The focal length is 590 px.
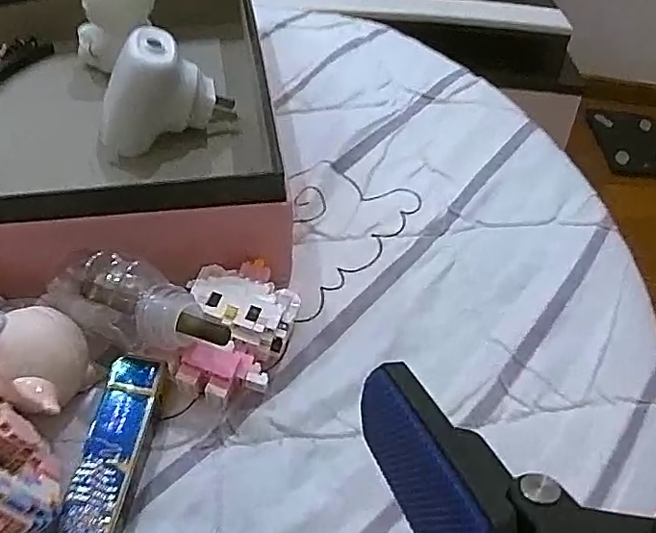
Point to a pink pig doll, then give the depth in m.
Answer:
(25,344), 0.187 m

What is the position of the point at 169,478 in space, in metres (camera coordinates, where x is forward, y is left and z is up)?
(0.195, 0.052, -0.075)

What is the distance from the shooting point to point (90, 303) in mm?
203

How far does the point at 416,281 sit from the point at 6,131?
0.806ft

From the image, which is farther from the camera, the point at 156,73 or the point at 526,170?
the point at 526,170

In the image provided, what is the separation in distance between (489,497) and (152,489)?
0.477ft

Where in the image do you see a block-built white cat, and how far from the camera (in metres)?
(238, 320), 0.210 metres

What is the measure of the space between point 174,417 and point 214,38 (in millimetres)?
269

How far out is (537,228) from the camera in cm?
28.0

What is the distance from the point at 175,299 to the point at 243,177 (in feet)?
0.17

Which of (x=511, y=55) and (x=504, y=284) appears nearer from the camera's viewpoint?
(x=504, y=284)

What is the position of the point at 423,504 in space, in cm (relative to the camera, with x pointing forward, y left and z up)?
(9.4, -1.8, -3.9)

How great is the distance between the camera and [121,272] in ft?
0.65

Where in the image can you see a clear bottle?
(131,293)

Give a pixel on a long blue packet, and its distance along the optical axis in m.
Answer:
(110, 467), 0.184 m

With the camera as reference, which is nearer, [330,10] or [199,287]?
[199,287]

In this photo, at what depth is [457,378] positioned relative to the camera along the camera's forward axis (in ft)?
0.74

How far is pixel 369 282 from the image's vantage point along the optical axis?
25.5cm

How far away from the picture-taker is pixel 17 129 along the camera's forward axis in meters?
0.31

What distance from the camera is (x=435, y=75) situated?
1.167ft

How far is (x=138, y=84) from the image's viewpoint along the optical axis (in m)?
0.27
